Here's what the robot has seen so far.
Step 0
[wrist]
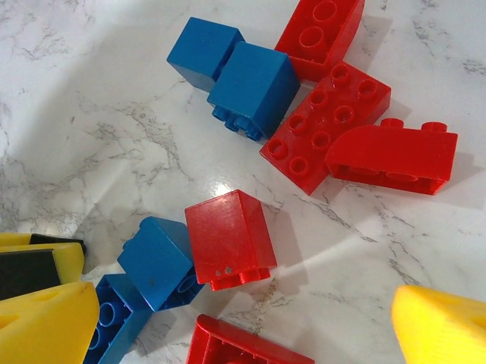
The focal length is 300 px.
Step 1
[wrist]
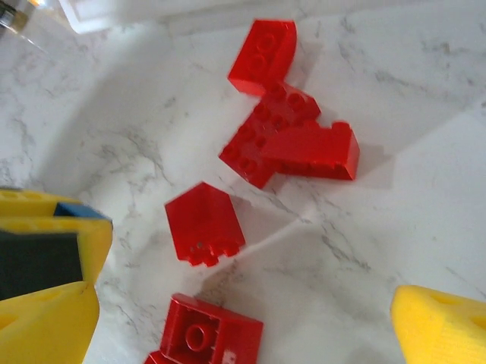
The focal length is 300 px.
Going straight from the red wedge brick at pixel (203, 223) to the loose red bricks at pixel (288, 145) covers 2.6 inches.
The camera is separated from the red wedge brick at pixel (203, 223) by 6.8 inches.
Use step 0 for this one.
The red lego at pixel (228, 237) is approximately 1.6 inches in width.
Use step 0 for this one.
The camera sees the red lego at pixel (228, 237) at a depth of 5.5 inches.
